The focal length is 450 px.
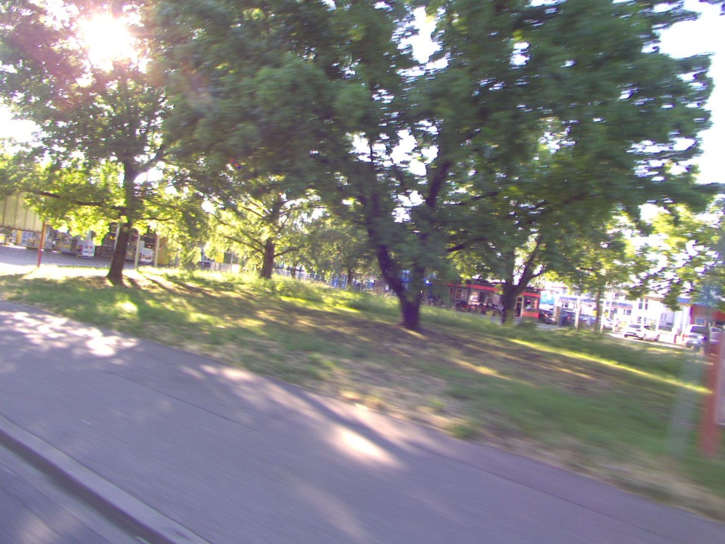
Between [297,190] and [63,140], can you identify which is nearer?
[297,190]

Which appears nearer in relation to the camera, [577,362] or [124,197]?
[577,362]

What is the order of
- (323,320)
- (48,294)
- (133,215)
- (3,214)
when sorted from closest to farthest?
1. (48,294)
2. (323,320)
3. (133,215)
4. (3,214)

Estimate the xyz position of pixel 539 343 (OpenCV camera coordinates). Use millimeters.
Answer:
(5235, 2037, 13339)

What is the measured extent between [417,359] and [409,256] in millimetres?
2168

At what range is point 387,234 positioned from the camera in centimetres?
1008

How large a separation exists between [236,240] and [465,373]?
76.8ft

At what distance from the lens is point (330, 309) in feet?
52.1

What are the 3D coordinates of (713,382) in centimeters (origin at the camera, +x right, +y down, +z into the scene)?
(361, 110, 468)

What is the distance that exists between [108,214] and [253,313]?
9.91 meters

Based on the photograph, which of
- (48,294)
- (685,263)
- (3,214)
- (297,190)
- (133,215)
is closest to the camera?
(297,190)

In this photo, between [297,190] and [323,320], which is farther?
[323,320]

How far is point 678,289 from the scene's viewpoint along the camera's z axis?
76.4ft

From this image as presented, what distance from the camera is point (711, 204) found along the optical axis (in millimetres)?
8473

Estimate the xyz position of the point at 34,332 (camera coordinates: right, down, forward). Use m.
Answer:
(-5.13, 0.92, 6.82)

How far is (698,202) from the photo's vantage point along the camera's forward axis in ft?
28.0

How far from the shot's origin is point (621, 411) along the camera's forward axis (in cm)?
609

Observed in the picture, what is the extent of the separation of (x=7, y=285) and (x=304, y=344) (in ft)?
31.1

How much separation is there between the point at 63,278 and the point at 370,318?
37.0ft

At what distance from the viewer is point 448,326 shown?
15.2 m

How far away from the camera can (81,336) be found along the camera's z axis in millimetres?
6985

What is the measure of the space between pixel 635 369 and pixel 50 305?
13909 mm

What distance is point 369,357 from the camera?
24.7 feet
